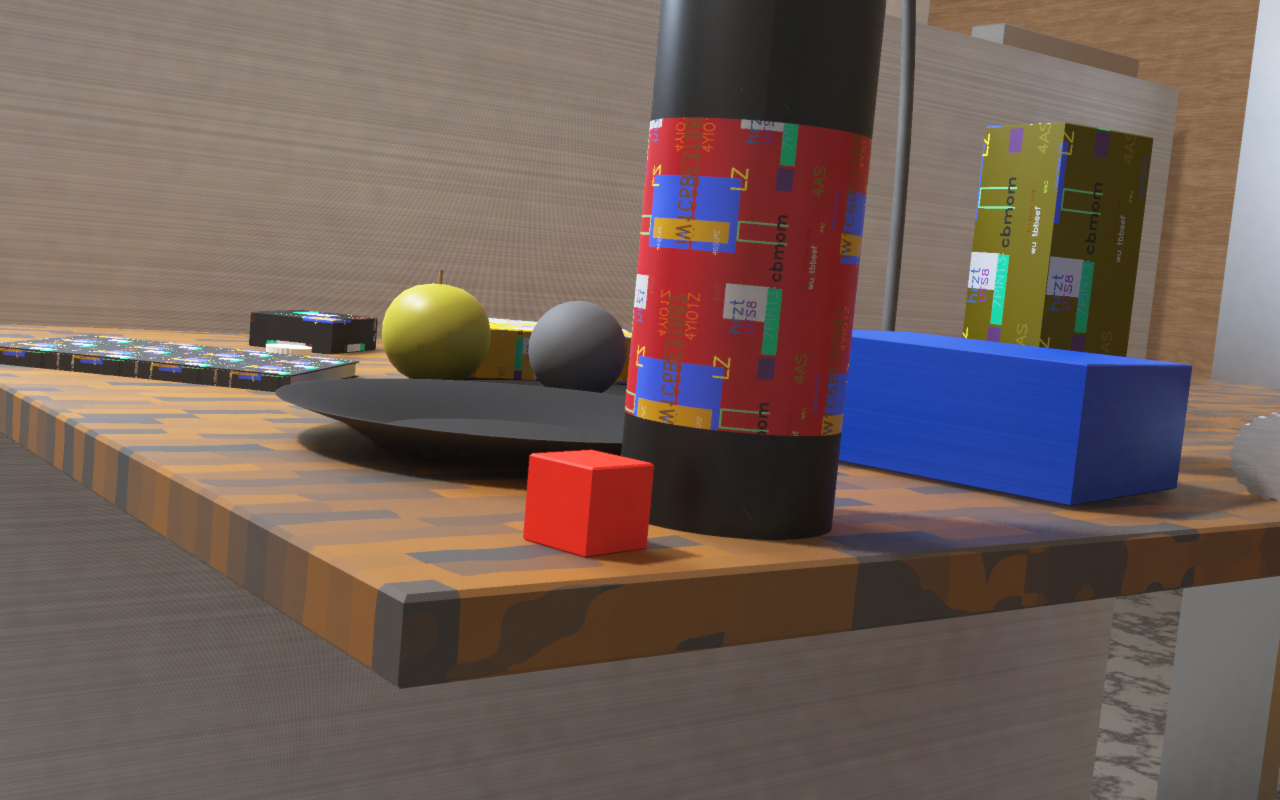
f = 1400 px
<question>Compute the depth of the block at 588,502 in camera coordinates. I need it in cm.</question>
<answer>46.7 centimeters</answer>
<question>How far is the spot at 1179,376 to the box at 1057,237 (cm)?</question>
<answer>12.3 centimeters</answer>
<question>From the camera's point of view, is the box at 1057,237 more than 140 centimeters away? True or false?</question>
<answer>false</answer>
